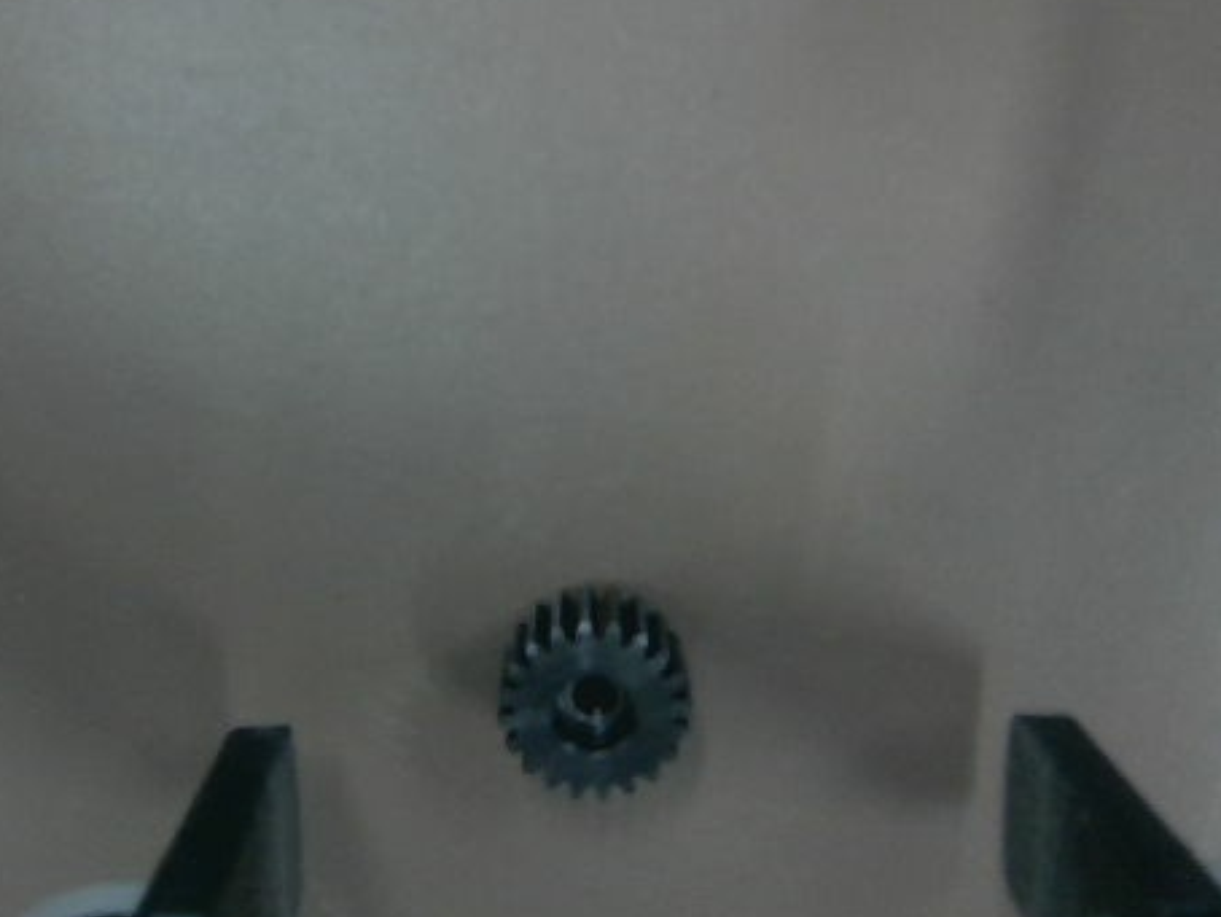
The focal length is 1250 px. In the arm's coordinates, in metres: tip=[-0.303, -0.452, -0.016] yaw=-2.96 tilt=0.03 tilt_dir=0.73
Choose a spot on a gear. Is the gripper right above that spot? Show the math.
Gear: pixel (590, 681)
Going straight down, the gripper lands at: (644, 755)
Gap right in the picture ~ -0.007 m
Gap up in the picture ~ 0.017 m
Picture right, in the arm's axes = (cos(yaw), sin(yaw)) = (cos(-2.96), sin(-2.96)) = (-0.984, -0.181)
Picture up, in the arm's axes = (-sin(yaw), cos(yaw)) = (0.181, -0.984)
Move = gap right * picture right + gap up * picture up = -0.007 * (-0.984, -0.181) + 0.017 * (0.181, -0.984) = (0.010, -0.015) m
Target = tip + move = (-0.303, -0.452) + (0.010, -0.015) = (-0.293, -0.467) m
Length of the move = sqrt(0.010**2 + (-0.015)**2) = 0.018 m
Lined up (within 0.02 m)? 0.018 < 0.02, so yes
